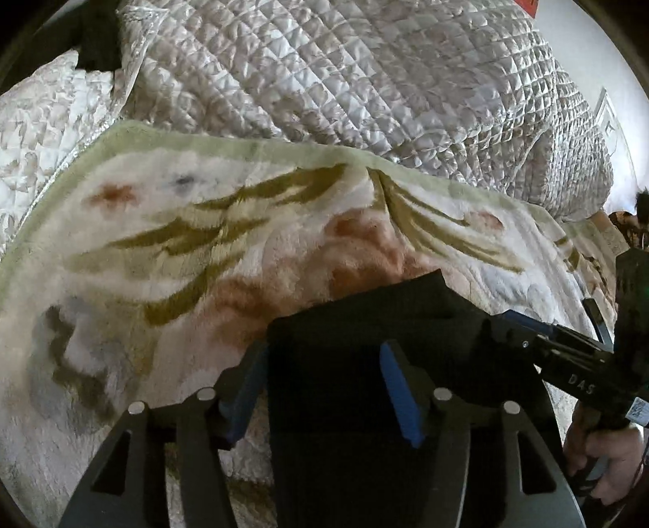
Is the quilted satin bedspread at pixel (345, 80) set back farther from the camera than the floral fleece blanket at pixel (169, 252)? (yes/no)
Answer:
Yes.
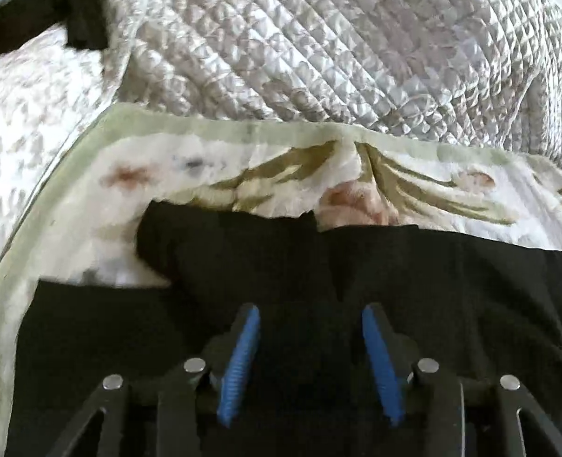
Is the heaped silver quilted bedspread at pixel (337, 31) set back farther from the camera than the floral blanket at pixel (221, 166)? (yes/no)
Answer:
Yes.
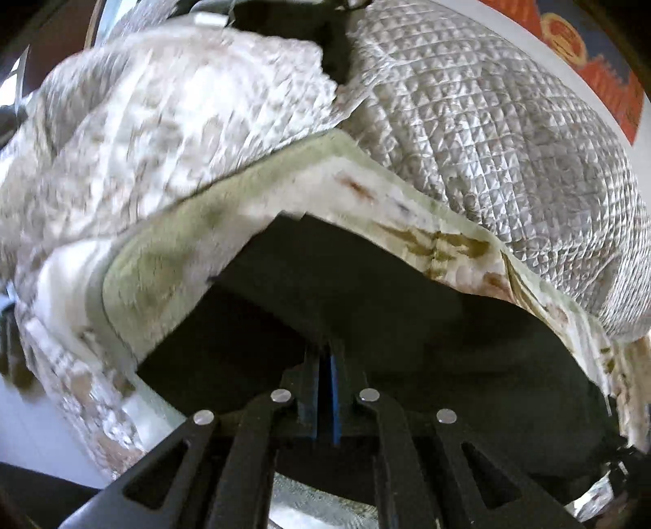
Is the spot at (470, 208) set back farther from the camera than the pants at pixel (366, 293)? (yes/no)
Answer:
Yes.
